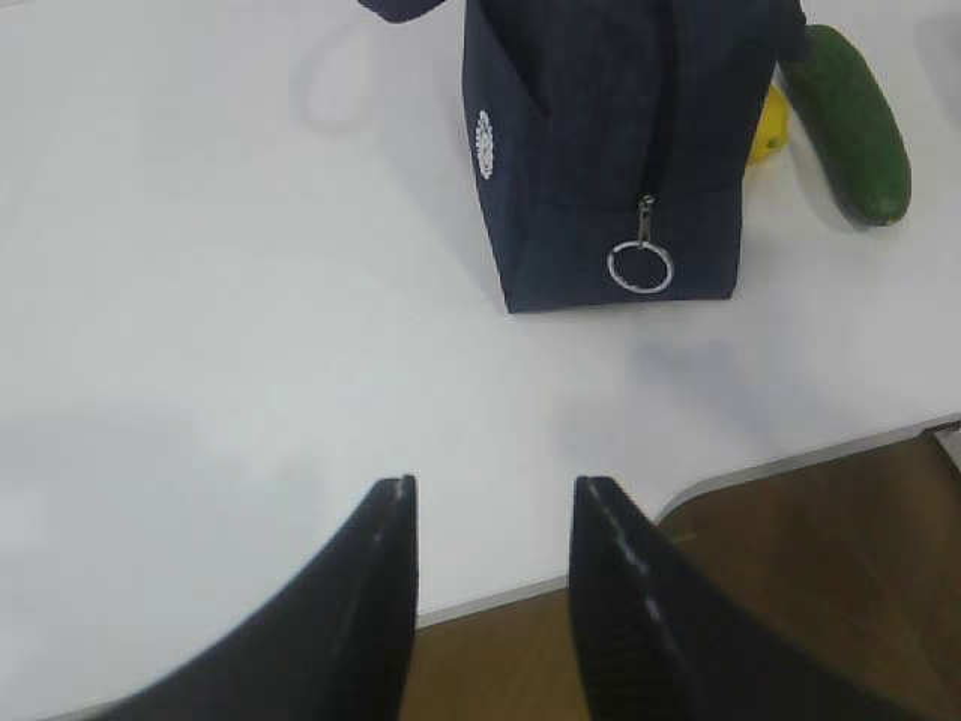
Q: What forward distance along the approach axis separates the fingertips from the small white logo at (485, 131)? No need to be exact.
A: About 31 centimetres.
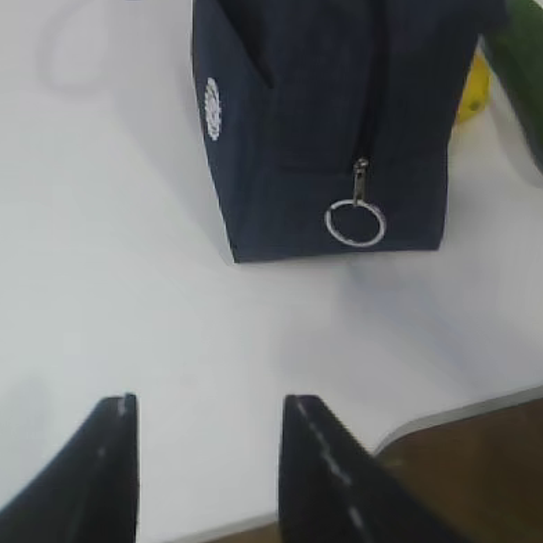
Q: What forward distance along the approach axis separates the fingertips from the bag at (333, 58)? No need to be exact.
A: About 21 centimetres.
